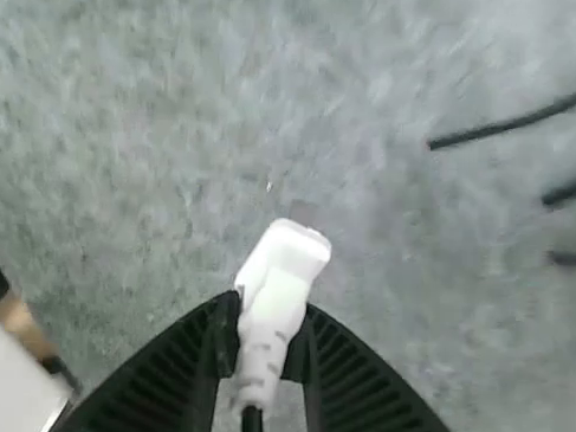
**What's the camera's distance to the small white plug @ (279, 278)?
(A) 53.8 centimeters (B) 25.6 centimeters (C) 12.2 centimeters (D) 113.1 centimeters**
C

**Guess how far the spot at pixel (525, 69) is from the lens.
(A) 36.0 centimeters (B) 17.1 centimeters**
B

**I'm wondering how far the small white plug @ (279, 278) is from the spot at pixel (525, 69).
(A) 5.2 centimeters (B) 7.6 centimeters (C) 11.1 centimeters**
C

